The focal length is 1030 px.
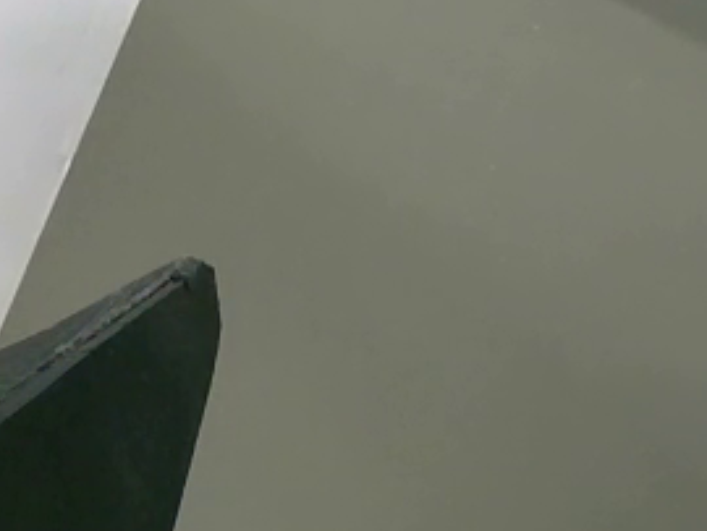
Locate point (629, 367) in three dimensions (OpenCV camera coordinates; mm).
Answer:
(112, 41, 409)

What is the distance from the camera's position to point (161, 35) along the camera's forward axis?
0.60 meters

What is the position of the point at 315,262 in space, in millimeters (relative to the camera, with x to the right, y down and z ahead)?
(-18, -2, 521)

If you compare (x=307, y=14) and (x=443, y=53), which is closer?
(x=443, y=53)

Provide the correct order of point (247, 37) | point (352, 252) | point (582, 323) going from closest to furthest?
point (582, 323)
point (352, 252)
point (247, 37)

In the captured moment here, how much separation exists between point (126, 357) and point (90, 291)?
0.52m

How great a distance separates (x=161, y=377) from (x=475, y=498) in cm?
34.2

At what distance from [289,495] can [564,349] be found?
0.565 ft

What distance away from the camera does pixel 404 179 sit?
486 mm

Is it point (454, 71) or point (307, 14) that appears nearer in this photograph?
point (454, 71)

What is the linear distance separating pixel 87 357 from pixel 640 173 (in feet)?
1.08

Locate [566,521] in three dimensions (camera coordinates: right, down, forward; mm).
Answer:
(89, 106, 427)

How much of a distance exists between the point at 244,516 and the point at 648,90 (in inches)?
11.77

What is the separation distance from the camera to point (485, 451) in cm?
45.3

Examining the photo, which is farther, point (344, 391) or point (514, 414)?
point (344, 391)

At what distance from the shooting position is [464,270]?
1.516 ft

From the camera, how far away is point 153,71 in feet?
1.99

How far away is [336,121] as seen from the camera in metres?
0.51

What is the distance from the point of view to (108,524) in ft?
0.39

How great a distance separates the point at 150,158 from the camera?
0.60 meters

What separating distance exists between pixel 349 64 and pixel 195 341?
379 millimetres

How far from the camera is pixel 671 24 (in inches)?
15.67

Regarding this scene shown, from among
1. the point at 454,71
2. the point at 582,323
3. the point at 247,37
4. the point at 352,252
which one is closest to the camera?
the point at 582,323
